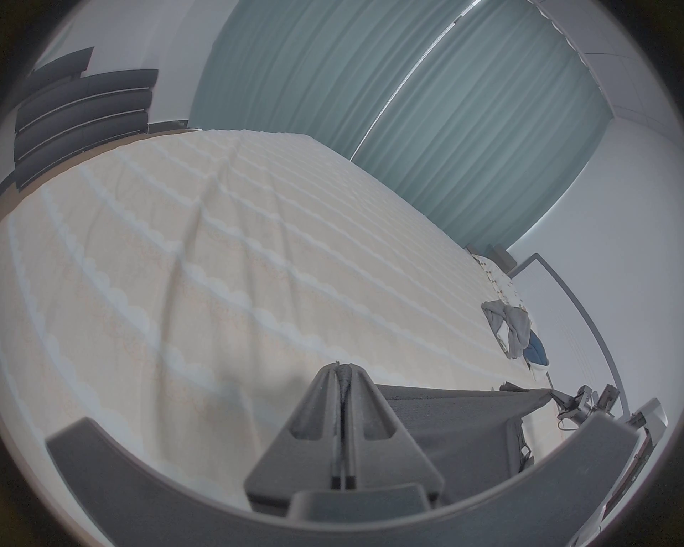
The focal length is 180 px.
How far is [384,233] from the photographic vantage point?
1.567 feet

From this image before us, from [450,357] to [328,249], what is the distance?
0.291 metres

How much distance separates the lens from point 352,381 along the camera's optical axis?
0.074 metres

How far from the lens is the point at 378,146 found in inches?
46.95

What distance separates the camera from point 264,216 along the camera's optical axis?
265mm

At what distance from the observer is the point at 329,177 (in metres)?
0.564

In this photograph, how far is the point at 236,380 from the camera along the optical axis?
0.398 ft

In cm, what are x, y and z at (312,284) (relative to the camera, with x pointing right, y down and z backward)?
(-3.6, 1.4, -23.2)

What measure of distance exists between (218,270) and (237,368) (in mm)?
101

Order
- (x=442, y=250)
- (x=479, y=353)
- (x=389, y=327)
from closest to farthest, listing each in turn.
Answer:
(x=389, y=327) → (x=479, y=353) → (x=442, y=250)

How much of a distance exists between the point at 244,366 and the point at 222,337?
0.031 metres

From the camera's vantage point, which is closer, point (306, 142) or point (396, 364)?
point (396, 364)

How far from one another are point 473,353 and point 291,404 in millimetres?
410

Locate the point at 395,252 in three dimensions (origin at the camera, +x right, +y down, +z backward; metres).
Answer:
(0.136, -0.051, -0.442)

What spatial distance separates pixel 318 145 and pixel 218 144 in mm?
697

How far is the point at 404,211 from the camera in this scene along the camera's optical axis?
862 mm

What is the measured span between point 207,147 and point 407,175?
4.454 feet

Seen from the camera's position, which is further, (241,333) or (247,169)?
(247,169)

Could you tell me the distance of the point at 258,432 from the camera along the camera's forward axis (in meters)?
0.105

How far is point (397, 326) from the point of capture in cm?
26.7

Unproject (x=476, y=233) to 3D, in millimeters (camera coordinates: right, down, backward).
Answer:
(1272, -381, -1476)

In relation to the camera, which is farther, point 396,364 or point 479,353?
point 479,353

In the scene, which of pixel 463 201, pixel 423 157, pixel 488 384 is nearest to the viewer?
pixel 488 384
